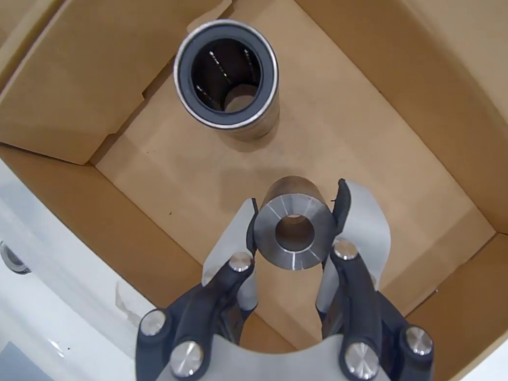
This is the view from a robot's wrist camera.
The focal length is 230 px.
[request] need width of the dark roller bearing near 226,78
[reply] about 5.0 centimeters
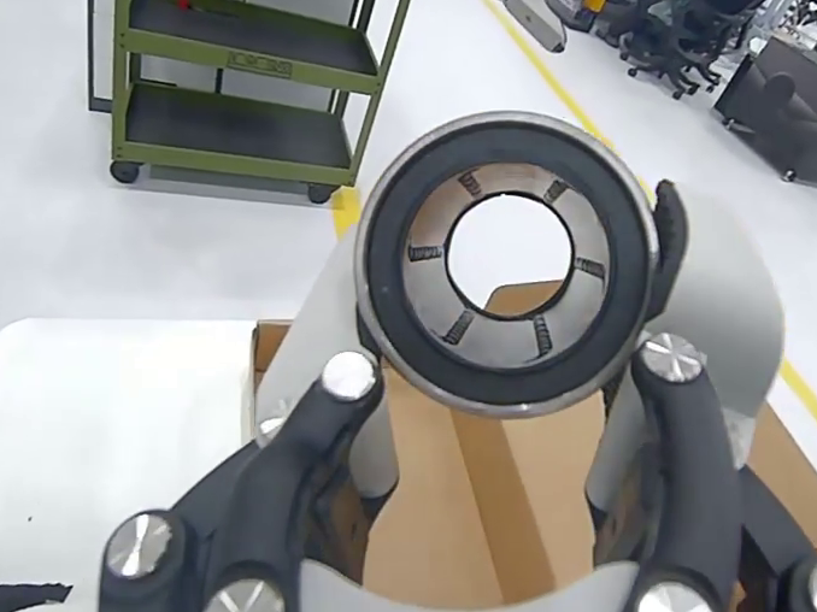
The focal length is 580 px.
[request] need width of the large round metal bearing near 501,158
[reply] about 5.1 centimeters
